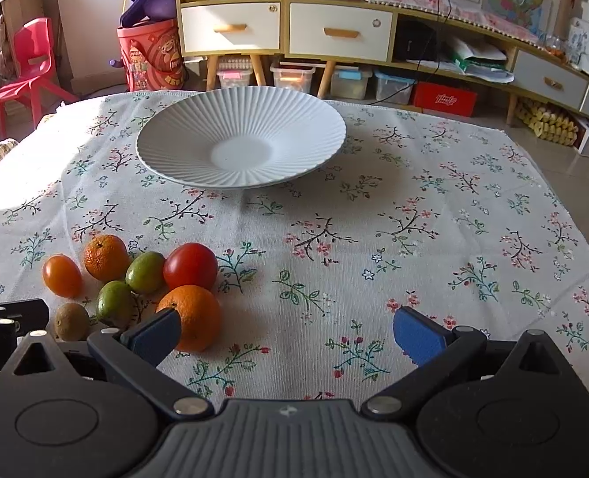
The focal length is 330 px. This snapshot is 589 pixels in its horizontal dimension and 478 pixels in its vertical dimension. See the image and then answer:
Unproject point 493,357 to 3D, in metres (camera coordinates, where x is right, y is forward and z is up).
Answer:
(0.058, 0.078, -0.034)

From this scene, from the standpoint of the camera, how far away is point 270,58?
110.8cm

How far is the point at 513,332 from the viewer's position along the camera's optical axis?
7.91 inches

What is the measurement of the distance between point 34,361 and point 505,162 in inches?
19.52

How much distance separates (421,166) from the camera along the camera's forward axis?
34.5cm

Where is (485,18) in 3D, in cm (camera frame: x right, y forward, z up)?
(74.3, 89.1, 84.6)

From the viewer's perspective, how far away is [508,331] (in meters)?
0.201

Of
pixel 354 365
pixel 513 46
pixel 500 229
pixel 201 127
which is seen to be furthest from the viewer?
pixel 513 46

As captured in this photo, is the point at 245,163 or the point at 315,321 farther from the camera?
the point at 245,163

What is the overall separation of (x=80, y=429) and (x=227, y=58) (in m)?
1.283

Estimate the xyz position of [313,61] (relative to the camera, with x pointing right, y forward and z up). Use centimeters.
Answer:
(7.6, 110.5, 66.5)

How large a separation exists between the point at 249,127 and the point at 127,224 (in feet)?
0.578

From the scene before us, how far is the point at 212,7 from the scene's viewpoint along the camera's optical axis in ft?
2.941

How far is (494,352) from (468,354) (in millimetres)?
14

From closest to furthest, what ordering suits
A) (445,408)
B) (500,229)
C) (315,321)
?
(445,408) → (315,321) → (500,229)

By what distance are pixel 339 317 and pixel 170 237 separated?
14.7 centimetres

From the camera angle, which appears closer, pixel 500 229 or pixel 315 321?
pixel 315 321

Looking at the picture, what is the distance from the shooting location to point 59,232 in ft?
0.814

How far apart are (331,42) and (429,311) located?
3.502ft

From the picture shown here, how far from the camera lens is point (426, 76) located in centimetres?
110.4

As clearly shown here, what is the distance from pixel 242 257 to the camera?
0.241 metres

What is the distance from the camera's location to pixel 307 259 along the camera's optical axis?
0.799 ft

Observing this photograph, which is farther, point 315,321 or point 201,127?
point 201,127
